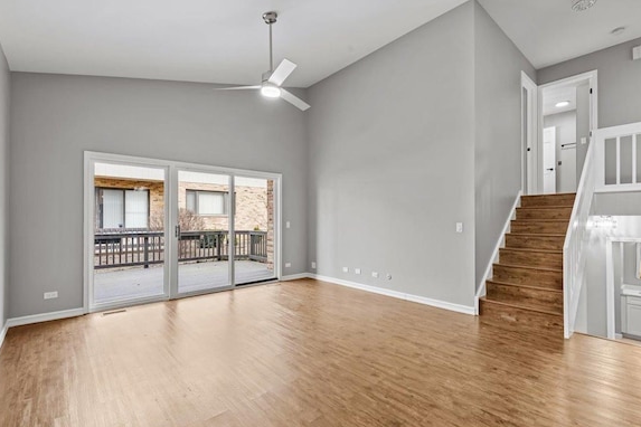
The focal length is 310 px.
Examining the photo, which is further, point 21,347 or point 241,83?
point 241,83

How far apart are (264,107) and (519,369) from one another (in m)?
5.87

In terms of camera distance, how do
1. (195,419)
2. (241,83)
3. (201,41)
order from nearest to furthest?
(195,419)
(201,41)
(241,83)

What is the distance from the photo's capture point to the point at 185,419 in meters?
2.02

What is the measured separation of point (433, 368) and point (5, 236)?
4.89 meters

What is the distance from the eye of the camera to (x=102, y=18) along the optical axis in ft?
10.4

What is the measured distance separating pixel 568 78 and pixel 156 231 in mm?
7862

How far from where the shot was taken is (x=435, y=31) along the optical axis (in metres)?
4.58

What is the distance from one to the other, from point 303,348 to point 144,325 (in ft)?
7.11

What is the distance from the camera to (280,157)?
259 inches

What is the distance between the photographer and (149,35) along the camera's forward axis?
11.9ft

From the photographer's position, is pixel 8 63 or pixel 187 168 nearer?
pixel 8 63

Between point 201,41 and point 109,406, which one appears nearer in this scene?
point 109,406

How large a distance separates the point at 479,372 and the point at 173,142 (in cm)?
529

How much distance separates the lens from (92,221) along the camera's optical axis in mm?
4477

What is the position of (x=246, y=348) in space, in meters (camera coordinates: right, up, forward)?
(-0.75, -1.39, 3.16)

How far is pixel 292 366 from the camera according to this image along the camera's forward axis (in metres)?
2.74

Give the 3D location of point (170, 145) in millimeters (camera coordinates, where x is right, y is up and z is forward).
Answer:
(-2478, 1117, 5208)

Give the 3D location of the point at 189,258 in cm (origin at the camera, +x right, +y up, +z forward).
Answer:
(-248, -87, 591)

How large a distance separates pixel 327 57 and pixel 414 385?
17.0 feet

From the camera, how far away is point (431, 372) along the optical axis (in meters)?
2.56

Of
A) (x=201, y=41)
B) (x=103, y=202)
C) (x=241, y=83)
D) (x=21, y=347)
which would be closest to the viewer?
(x=21, y=347)

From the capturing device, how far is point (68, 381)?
8.43 feet
